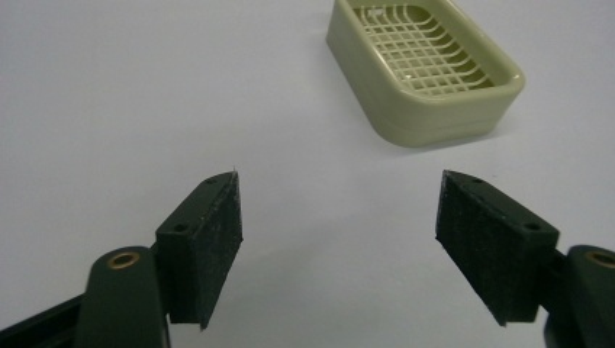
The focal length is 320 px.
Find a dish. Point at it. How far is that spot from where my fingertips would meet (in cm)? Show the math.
Where the fingertips would meet: pixel (334, 195), depth ≈ 11.4 cm
Dish: pixel (427, 68), depth ≈ 19.8 cm
Forward = object depth - fingertip depth = 19.8 - 11.4 = 8.4 cm
Right of the fingertips ≈ 6.6 cm
Down from the fingertips ≈ -7.4 cm
Distance = √(forward² + right² + down²) = √(8.4² + 6.6² + (-7.4)²) = 13.0 cm
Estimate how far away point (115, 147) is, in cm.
16.2
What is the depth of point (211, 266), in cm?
7.5
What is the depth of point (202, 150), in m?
0.166
